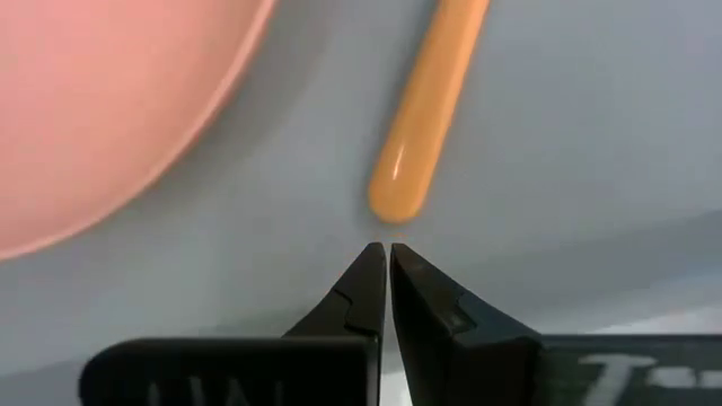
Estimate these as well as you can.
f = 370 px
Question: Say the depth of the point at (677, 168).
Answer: around 0.148 m

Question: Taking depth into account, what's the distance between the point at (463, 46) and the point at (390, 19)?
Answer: around 0.030 m

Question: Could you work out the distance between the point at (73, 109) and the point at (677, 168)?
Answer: around 0.250 m

